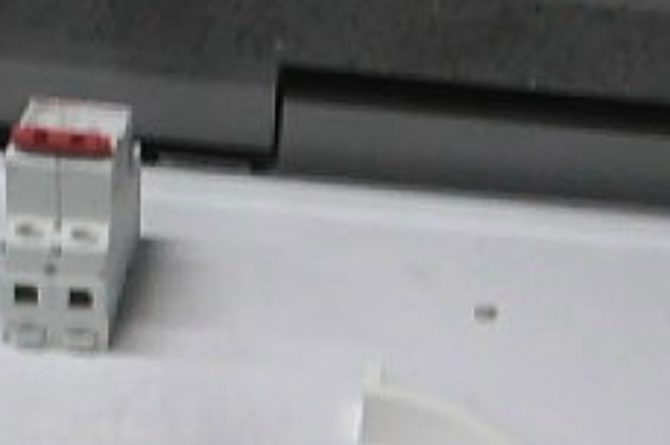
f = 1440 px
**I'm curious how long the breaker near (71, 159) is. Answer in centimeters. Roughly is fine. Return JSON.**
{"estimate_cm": 8}

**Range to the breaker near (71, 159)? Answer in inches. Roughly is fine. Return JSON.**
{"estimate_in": 18}

